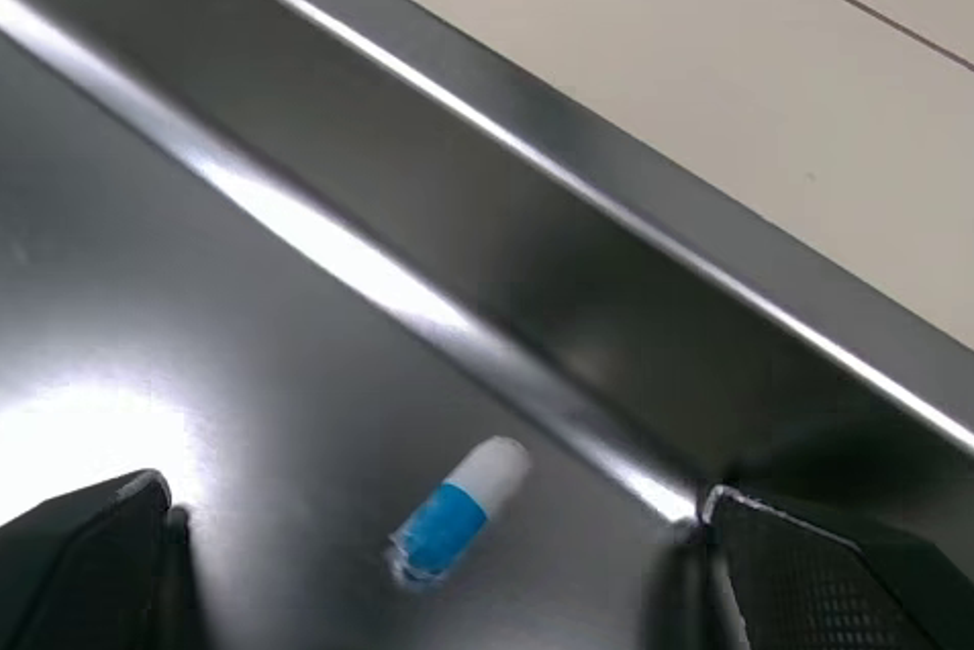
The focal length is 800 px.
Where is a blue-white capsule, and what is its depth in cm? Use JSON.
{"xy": [435, 536], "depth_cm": 10.5}
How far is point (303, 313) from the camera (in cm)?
12.2
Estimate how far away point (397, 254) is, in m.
0.12
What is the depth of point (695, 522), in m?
0.11
